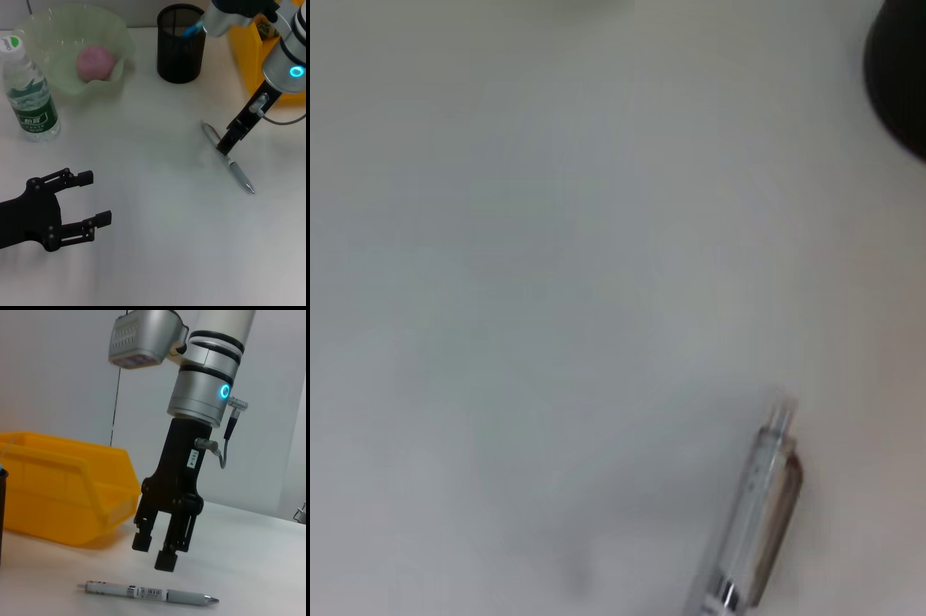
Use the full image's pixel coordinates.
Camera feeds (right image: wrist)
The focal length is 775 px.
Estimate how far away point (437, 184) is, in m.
0.263
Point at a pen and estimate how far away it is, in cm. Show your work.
Position in the image: (757, 515)
Endpoints: (731, 505), (788, 527)
Size in pixels = sqrt((788 - 731)^2 + (527 - 505)^2) = 61 px
True size ≈ 1.7 cm
Depth = focal length * true size / size in pixels = 775 * 1.7 / 61 = 21.6 cm
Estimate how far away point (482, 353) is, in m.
0.248
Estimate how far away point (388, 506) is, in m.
0.238
